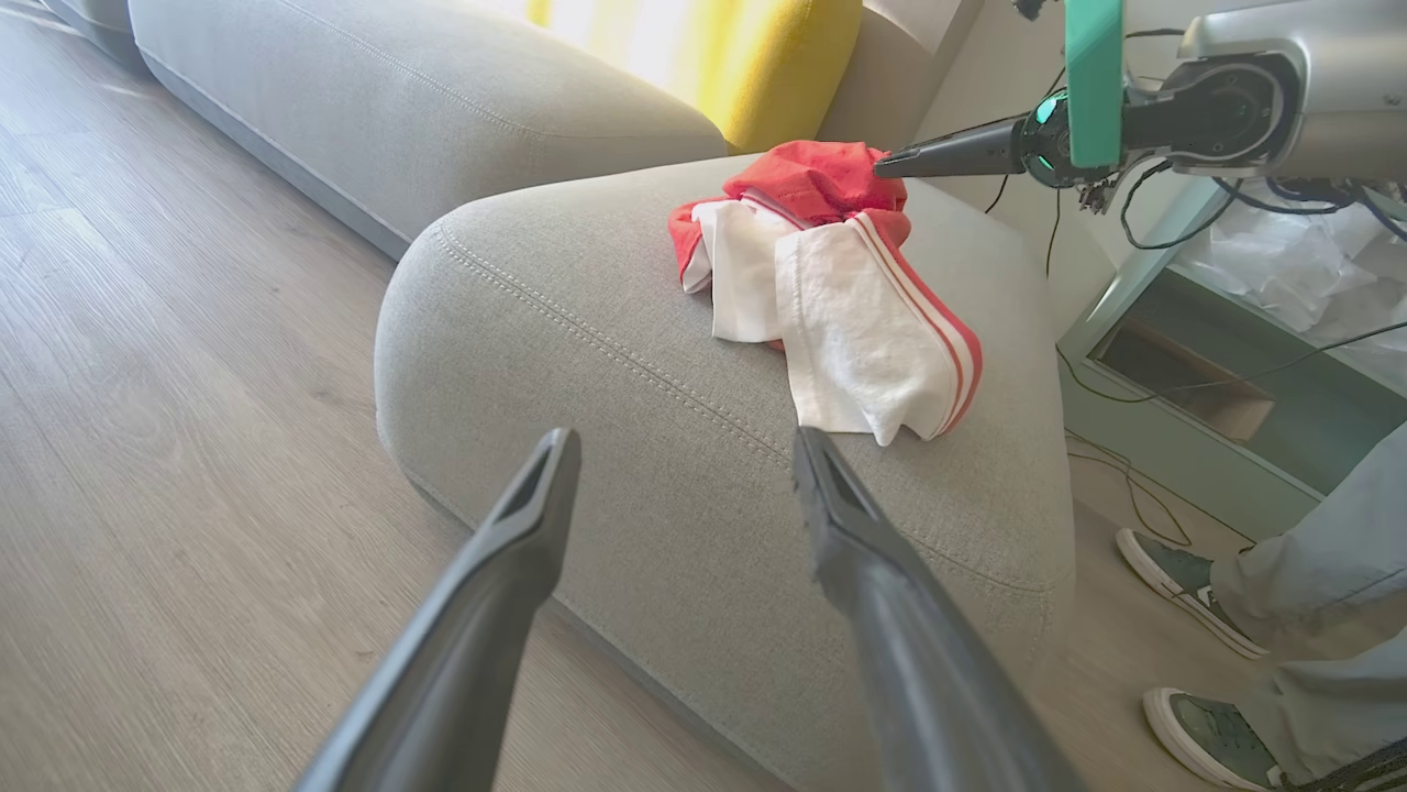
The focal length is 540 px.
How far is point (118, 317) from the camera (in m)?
0.633
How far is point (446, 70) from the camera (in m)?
0.690
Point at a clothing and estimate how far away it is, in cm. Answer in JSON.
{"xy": [788, 243], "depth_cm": 33.9}
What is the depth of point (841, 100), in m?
1.107
